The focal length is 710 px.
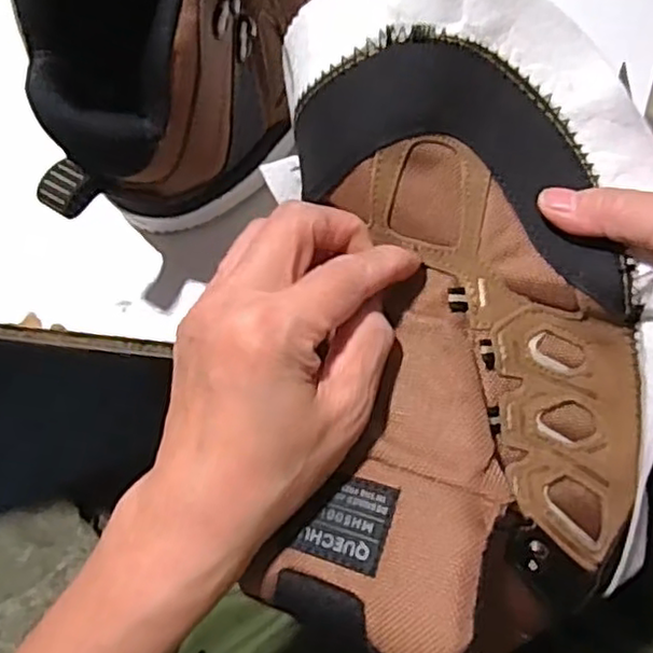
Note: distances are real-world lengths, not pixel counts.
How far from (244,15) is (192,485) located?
0.21 metres

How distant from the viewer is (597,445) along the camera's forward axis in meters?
0.29

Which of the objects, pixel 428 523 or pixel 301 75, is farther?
pixel 301 75

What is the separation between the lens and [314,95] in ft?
0.88

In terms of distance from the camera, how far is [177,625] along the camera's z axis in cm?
24.6

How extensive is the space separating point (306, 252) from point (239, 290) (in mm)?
29

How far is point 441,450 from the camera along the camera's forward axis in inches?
10.01

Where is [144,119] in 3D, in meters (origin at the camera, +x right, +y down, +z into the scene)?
(-0.074, -0.085, 0.290)

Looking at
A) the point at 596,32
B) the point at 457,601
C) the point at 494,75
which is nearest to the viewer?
the point at 457,601

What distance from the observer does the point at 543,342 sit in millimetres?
282

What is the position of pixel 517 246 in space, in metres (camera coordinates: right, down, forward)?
(0.075, -0.032, 0.276)

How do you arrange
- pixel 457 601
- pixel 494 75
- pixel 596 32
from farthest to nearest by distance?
pixel 596 32 → pixel 494 75 → pixel 457 601

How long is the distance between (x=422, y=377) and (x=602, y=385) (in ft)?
0.26

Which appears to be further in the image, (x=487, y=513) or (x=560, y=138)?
(x=560, y=138)

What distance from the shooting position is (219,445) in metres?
0.23

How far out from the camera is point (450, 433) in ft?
0.84

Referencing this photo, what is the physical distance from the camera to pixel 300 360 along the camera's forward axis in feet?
0.74

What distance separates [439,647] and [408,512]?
0.04m

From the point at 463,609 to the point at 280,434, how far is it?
3.15 inches

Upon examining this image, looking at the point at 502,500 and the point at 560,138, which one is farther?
the point at 560,138

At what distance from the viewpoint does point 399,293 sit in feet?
0.91

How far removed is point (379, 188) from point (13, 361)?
111.7 centimetres

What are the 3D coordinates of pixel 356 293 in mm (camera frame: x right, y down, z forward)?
(10, -11, 243)
